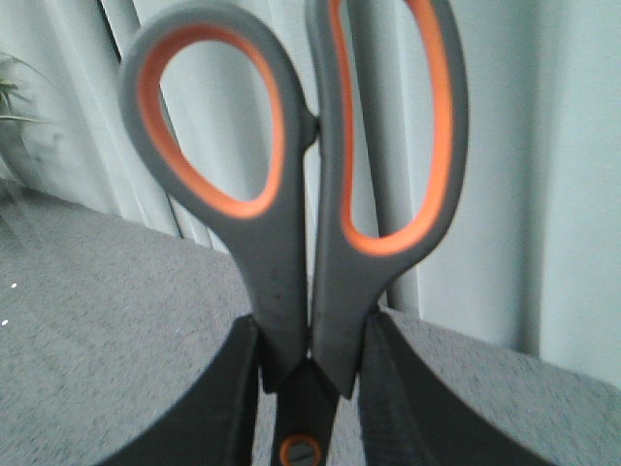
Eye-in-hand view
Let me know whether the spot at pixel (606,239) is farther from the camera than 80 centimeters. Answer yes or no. no
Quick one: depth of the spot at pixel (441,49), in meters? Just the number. 0.100
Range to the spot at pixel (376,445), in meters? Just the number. 0.094
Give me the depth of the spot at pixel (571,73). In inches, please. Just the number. 11.9
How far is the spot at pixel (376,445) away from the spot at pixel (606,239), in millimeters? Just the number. 319
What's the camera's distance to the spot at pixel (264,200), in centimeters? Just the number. 9.8
